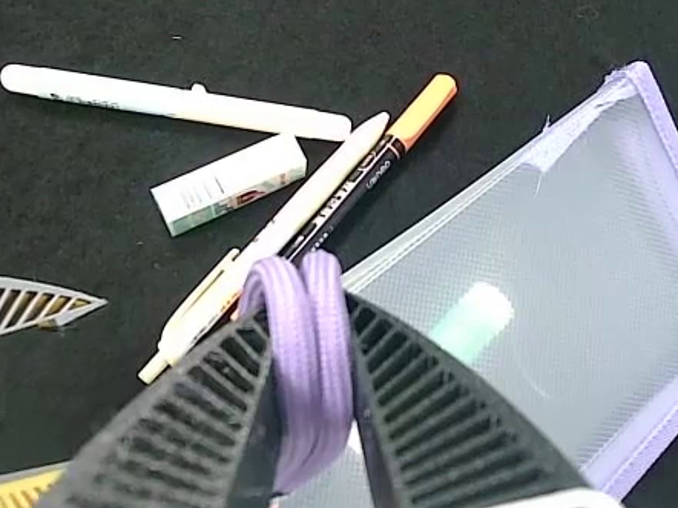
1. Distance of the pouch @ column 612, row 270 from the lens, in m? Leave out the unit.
0.284
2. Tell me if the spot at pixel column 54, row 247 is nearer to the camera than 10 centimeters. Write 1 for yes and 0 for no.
0
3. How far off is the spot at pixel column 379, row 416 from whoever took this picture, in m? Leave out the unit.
0.103
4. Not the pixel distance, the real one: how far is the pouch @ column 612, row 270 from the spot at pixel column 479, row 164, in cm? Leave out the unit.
7.1
